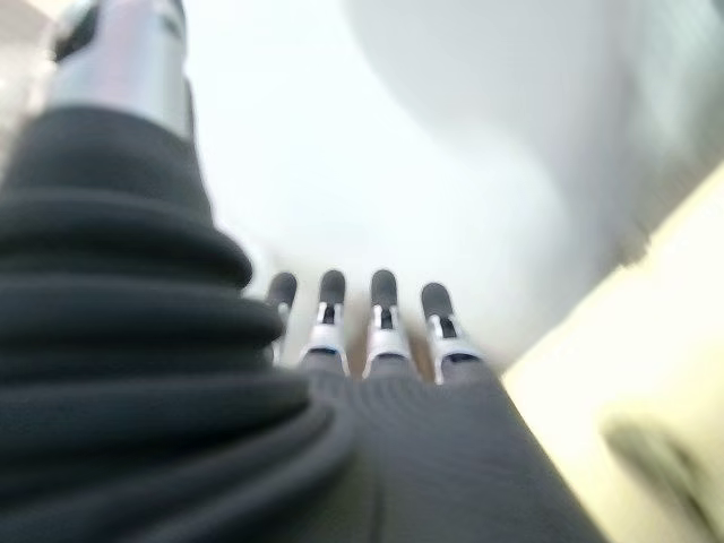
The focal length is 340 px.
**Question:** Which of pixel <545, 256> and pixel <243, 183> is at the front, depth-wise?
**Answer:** Pixel <545, 256>.

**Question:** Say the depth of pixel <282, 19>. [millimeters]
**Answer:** 282 millimeters.

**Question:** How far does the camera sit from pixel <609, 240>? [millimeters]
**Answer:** 308 millimeters.

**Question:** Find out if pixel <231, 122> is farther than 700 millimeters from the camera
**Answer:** No.

